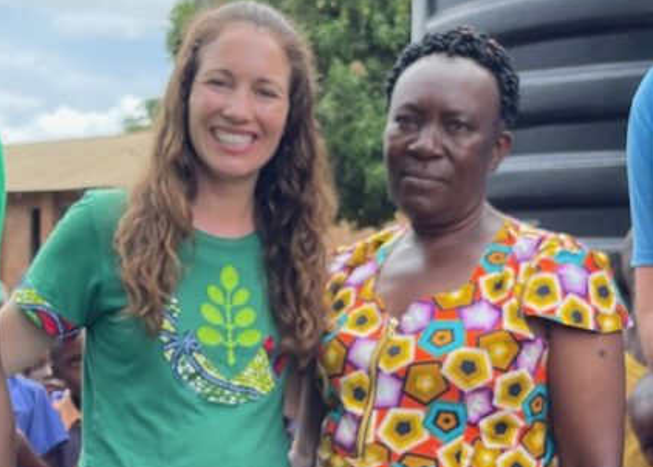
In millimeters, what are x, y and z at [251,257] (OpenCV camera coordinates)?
(-135, 43, 2770)

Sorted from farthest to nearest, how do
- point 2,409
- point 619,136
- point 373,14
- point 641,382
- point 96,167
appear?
point 96,167 > point 373,14 > point 619,136 > point 641,382 > point 2,409

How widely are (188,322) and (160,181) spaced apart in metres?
0.26

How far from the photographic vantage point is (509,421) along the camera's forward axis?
8.50 feet

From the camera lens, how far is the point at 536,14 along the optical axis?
430 cm

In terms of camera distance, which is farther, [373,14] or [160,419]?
[373,14]

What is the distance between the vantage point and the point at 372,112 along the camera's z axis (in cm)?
1779

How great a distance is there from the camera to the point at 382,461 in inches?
102

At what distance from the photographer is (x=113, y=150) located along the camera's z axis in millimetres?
29407

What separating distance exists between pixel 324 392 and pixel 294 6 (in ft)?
56.3

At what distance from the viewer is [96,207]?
2777 mm

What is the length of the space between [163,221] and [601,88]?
184 cm

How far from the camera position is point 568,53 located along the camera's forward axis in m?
4.28

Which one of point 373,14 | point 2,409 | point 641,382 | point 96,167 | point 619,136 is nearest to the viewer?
point 2,409

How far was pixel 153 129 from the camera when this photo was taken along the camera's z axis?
2.92 m

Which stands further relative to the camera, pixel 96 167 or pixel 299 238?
pixel 96 167

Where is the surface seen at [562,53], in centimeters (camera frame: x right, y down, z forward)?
(66, -51, 430)

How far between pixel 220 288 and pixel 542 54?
6.30 ft

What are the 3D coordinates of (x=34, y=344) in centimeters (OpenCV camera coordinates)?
(-52, 20, 273)

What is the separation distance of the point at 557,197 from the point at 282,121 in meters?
1.63

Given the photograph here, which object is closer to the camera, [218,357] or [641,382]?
[218,357]

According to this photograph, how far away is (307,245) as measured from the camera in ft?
9.12

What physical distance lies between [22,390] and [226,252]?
2.37 metres
